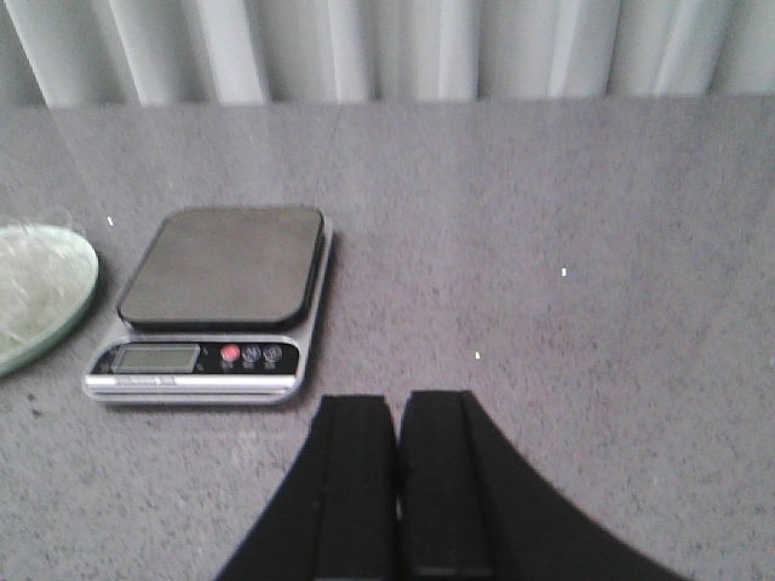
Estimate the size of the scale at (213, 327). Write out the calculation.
Real size ≈ 14.2 cm
Edges: (119, 305), (319, 305)
Apparent size = 319 - 119 = 200 px
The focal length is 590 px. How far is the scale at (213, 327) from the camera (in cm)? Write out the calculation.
Distance from the camera = focal length · real size / apparent size = 590 · 14.2 / 200 = 41.9 cm
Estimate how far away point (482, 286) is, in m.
0.48
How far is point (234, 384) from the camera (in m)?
0.39
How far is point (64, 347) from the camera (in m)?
0.45
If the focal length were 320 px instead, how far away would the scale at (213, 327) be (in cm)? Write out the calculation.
Distance from the camera = focal length · real size / apparent size = 320 · 14.2 / 200 = 22.7 cm
